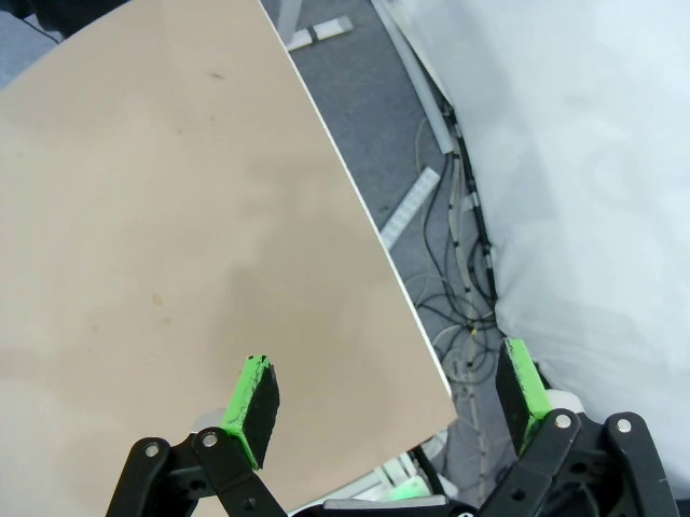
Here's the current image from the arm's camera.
point column 29, row 97 distance from lens: 26.3 centimeters.
closer to camera (point column 146, row 283 vs point column 451, row 150): Point column 146, row 283.
point column 170, row 49 depth (from camera): 29.6 centimeters.
point column 323, row 432 depth estimate: 35.2 centimeters.
camera range to point column 291, row 430: 34.5 centimeters.
point column 39, row 367 distance from viewpoint: 28.5 centimeters.
